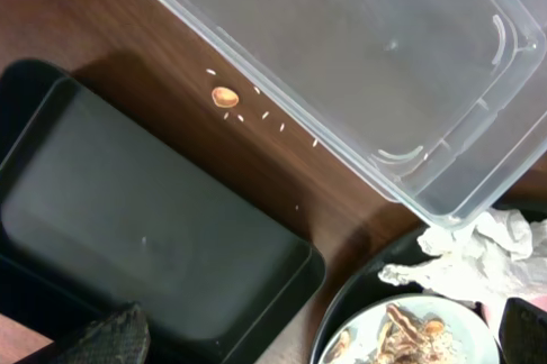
Which side should I shove the white tissue at (508, 258) from, left or right, so it slides out of the frame across the more distant side edge?
A) left B) right
-> B
Rotate the picture 90 degrees clockwise: which edge, bottom or top, is the plate at (475, 346) now closer to?
A) top B) bottom
-> B
